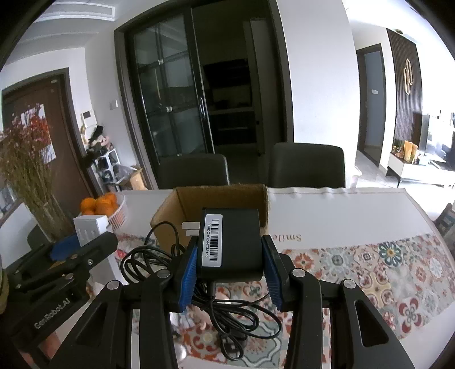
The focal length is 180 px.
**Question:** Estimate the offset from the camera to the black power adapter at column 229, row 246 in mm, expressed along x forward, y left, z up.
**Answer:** (108, 0, -32)

